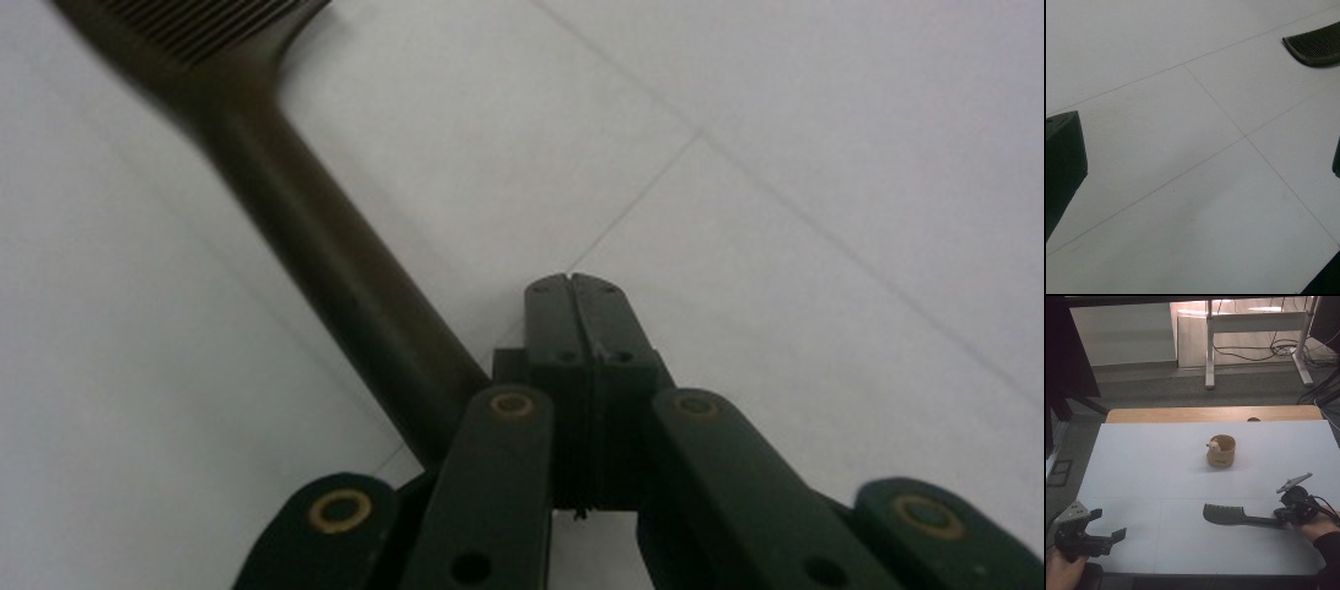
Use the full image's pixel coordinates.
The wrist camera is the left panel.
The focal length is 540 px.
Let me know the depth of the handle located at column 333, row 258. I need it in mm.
Estimated at 92 millimetres.
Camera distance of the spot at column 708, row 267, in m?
The depth is 0.113 metres.
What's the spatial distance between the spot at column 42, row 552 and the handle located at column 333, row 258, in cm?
It comes to 9.4 centimetres.
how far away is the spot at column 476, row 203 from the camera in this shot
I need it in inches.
Roughly 4.6 inches.
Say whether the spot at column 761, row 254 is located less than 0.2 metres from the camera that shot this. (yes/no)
Yes
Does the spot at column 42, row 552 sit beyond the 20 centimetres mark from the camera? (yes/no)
No
